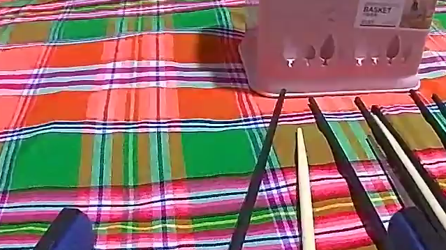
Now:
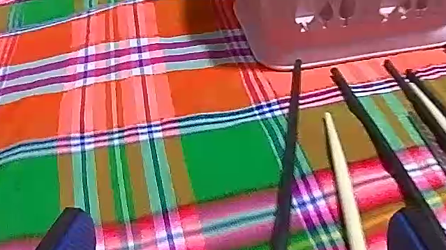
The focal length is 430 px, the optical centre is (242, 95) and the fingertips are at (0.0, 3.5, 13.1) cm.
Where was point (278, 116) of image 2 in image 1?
[260, 127]
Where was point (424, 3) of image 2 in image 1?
[394, 53]
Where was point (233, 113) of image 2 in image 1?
[225, 121]
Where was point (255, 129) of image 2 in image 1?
[240, 134]
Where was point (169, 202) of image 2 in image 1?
[166, 176]
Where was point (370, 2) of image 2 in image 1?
[346, 48]
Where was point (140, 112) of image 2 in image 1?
[152, 112]
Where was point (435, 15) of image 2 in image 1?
[404, 65]
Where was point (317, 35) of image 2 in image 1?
[300, 71]
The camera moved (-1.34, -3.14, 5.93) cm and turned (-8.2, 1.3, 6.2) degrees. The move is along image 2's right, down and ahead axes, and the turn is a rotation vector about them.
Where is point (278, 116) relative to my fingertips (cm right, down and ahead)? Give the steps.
In image 1: (260, 127)
Lens distortion: small
With the camera's turn undone = (260, 127) rotated by (8.2, -1.3, -6.2) degrees = (250, 64)
Shift in y = 64 - 116 = -52 px
Pixels from centre = 64 - 95 = -31 px
Depth = (focal length · move down - pixels from centre · move ahead) / shift = (430 · (-3.14) - (-31) · 5.93) / (-52) = (-1350.2 - (-183.83)) / (-52) = -1166.37 / (-52) = 22.4 cm
Right of the camera = (x - centre x) · depth / focal length = (278 - 242) · 22.4 / 430 = 1.9 cm
Down from the camera = (y - centre y) · depth / focal length = (116 - 95) · 22.4 / 430 = 1.1 cm
Offset = (right, down, depth) - fingertips = (1.9, 1.1, 22.4) - (0.0, 3.5, 13.1) = (1.9, -2.4, 9.3) cm
Between the fingers? no
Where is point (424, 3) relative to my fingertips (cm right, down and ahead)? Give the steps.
In image 1: (394, 53)
Lens distortion: too large to triangulate
Depth ≈ 26.1 cm
Right of the camera ≈ 12.0 cm
Down from the camera ≈ -6.1 cm
Offset = (right, down, depth) - fingertips = (12.0, -6.1, 26.1) - (0.0, 3.5, 13.1) = (12.0, -9.6, 13.0) cm
Between the fingers? no
